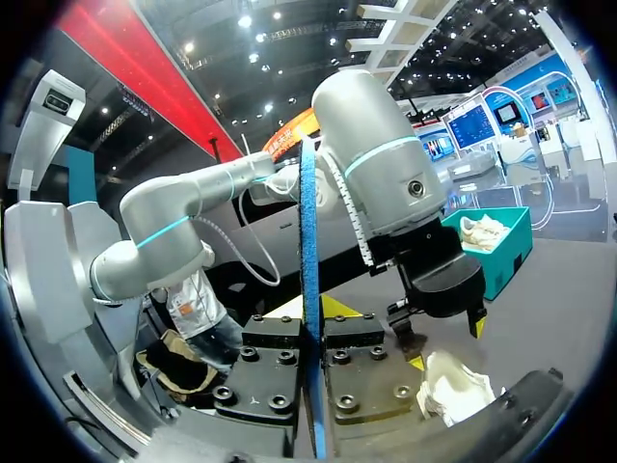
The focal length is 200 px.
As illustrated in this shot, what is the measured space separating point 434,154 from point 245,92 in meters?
6.572

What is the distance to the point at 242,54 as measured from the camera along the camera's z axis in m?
3.633

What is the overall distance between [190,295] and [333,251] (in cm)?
191.1

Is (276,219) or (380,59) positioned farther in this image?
(380,59)

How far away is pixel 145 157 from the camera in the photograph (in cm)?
474.7

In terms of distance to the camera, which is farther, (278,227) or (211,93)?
(211,93)

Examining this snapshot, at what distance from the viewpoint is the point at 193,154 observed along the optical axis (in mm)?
5555

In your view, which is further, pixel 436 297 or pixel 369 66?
pixel 369 66

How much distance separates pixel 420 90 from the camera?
596.7cm

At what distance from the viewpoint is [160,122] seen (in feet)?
13.568

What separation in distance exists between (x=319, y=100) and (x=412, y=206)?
5.91 inches

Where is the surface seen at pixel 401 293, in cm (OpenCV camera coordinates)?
(30.8, 24.9, 63.4)

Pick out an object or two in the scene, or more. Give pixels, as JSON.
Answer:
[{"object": "insole", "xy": [308, 242]}]

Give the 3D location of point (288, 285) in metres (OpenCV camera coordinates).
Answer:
(-0.323, 0.857, 2.639)

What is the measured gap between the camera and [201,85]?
3.968 m

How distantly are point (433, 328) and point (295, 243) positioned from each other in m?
2.262

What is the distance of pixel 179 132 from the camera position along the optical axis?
4.896 meters

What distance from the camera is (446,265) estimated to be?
160mm
